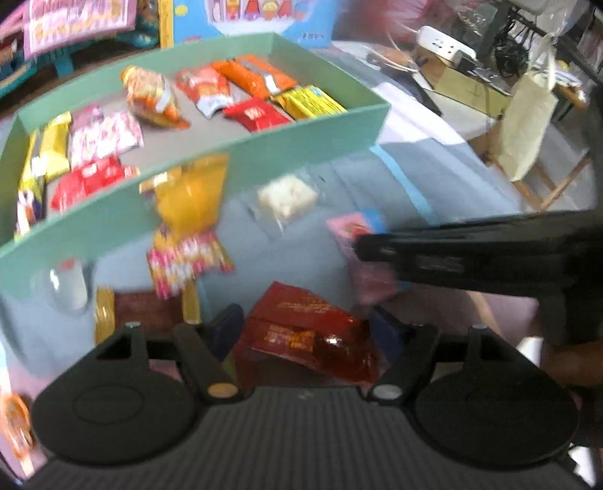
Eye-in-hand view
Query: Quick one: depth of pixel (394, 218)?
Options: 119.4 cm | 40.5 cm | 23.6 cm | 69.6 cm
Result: 23.6 cm
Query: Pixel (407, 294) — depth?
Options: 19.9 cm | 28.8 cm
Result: 19.9 cm
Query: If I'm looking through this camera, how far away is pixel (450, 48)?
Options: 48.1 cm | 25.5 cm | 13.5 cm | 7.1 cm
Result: 48.1 cm
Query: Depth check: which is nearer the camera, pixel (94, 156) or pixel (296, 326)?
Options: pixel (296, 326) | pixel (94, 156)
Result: pixel (296, 326)
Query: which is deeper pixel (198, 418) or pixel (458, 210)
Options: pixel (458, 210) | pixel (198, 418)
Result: pixel (458, 210)
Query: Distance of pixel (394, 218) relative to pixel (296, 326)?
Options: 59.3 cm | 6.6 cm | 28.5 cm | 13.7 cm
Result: 13.7 cm
